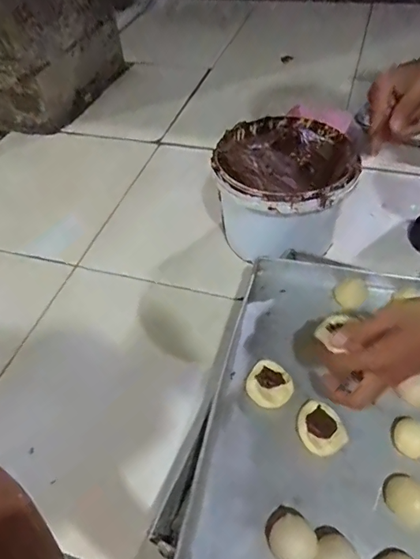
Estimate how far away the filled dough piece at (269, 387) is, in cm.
53.5
